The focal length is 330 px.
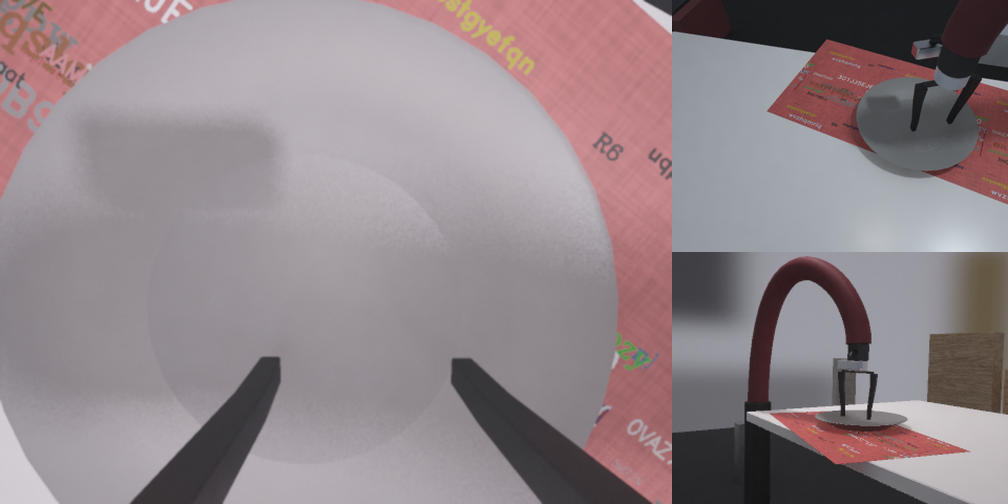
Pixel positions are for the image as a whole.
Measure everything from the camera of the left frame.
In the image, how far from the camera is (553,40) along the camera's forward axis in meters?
0.14

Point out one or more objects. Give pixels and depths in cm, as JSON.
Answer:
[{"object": "plate", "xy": [303, 249], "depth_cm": 14.6}]

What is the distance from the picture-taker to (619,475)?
15.8 cm

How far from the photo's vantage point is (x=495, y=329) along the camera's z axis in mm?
144

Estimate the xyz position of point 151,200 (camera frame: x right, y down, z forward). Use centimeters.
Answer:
(-7.9, -2.2, 14.1)

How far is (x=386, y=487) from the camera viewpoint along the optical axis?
0.15 m

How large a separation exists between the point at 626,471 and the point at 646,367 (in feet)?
0.17

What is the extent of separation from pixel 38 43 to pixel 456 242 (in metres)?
0.20

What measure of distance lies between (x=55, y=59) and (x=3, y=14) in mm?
28

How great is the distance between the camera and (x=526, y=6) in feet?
0.46

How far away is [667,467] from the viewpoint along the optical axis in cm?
15.8

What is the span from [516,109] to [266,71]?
97 millimetres

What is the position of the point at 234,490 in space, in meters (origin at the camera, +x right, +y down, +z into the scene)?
(-0.047, 0.109, 0.151)

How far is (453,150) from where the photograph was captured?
13.4 centimetres

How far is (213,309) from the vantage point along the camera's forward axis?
0.488 feet
